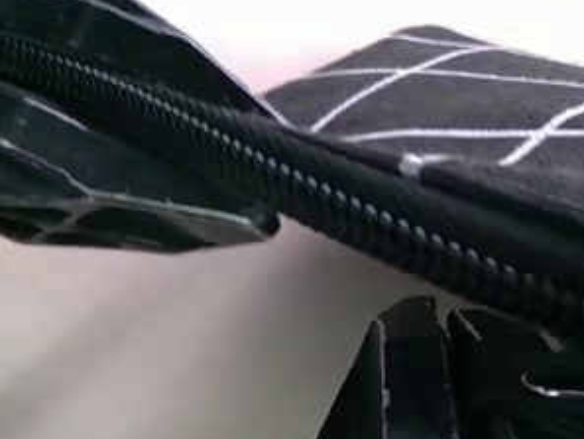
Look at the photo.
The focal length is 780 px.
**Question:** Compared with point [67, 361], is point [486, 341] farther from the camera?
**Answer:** nope

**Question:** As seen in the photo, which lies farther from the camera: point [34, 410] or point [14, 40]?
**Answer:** Point [34, 410] is the more distant one.

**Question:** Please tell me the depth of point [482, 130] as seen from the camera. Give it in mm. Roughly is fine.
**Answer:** The depth is 85 millimeters.

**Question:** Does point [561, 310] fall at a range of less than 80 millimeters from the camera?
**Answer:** yep

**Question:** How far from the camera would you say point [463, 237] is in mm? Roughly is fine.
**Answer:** 66 millimeters.

